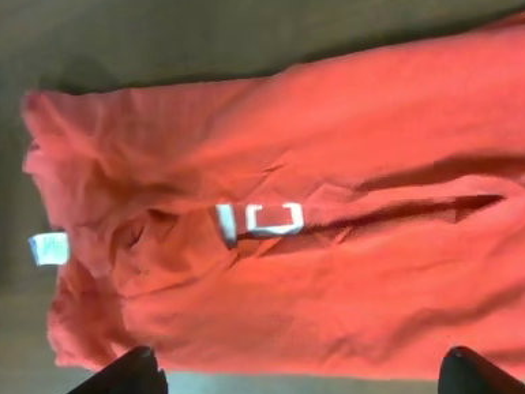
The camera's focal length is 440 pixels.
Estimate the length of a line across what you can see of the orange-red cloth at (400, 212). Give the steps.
True size ~ 23.1 cm
Edges: (379, 48), (422, 378)
Size in the image = sqrt((422 - 379)**2 + (378 - 48)**2) = 333 px
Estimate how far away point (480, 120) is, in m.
0.282
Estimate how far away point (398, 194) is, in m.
0.306
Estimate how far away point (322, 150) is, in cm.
33.3
